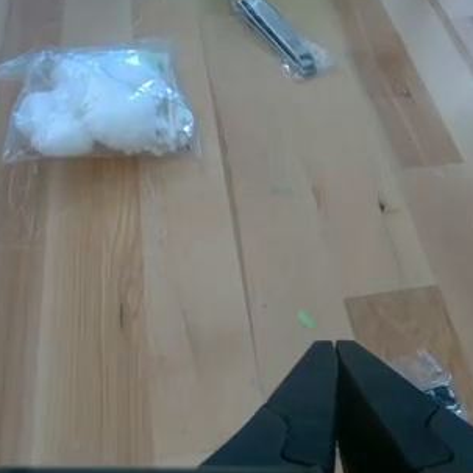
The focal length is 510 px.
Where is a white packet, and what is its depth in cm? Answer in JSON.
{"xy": [97, 110], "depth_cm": 24.4}
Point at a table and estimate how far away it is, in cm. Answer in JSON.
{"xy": [153, 292], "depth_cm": 22.6}
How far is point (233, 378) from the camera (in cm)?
20.7
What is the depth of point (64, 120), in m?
0.240
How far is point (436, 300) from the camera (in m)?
0.234
